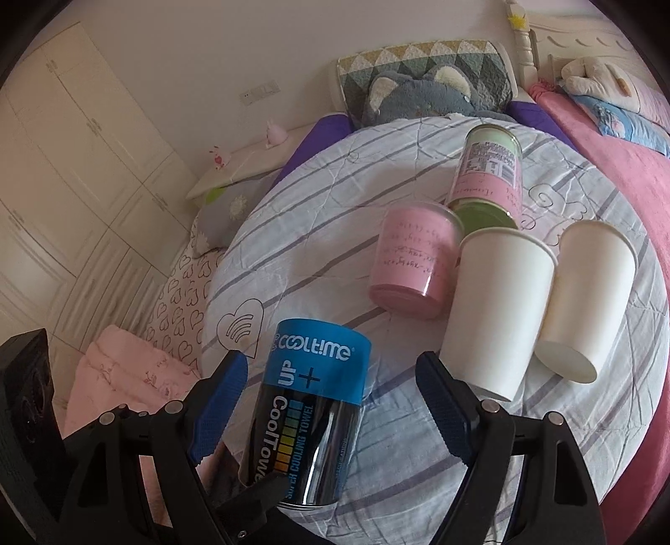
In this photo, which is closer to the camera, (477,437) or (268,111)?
(477,437)

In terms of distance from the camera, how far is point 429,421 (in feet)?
0.47

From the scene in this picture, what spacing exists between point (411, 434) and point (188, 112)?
6.316ft

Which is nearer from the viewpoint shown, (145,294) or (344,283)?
(344,283)

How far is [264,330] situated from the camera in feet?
0.78

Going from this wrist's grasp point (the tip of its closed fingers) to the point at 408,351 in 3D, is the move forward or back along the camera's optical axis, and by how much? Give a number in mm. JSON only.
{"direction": "forward", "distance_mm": 49}

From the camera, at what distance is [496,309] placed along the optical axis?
11.7cm

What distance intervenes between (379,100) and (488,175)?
0.82m

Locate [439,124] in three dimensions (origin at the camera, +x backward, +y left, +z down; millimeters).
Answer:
(-330, -176, -263)

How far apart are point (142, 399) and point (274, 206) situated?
672mm

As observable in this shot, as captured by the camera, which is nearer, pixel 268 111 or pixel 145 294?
pixel 268 111

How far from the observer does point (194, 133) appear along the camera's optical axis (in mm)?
1380

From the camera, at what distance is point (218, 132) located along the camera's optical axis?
4.449 feet

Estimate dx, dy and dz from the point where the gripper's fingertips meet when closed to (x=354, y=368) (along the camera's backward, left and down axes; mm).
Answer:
(-10, -13, 8)

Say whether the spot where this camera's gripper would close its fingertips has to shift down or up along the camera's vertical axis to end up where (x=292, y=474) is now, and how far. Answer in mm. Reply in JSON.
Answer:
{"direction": "down", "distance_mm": 60}

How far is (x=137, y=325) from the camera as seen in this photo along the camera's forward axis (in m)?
1.43

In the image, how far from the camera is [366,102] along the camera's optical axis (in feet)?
2.61

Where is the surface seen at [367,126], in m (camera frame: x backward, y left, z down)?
(-0.859, -0.142, -0.626)

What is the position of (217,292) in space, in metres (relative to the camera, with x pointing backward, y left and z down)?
(-0.302, 0.142, 0.007)

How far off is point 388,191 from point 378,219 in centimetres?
4.8

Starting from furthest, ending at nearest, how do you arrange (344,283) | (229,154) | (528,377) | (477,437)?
(229,154) > (344,283) > (528,377) > (477,437)

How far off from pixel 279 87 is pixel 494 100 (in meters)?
1.02

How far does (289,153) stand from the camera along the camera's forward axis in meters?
1.07

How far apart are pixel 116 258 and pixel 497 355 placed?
1.93 metres

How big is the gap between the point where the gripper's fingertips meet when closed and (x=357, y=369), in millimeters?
20

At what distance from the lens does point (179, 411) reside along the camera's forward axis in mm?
69

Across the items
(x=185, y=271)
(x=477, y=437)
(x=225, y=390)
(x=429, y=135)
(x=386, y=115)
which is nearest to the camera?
(x=477, y=437)
